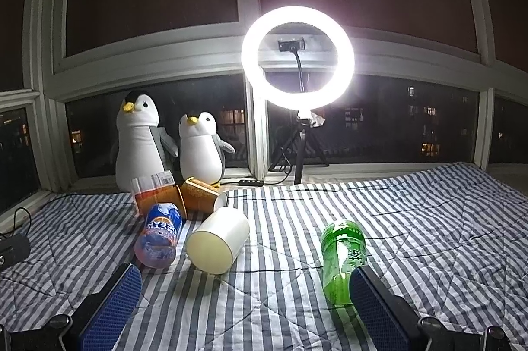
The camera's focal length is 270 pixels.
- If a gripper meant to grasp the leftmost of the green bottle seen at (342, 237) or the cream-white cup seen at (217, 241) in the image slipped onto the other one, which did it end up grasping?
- The green bottle
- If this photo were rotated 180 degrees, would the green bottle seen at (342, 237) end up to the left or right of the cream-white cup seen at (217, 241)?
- Left
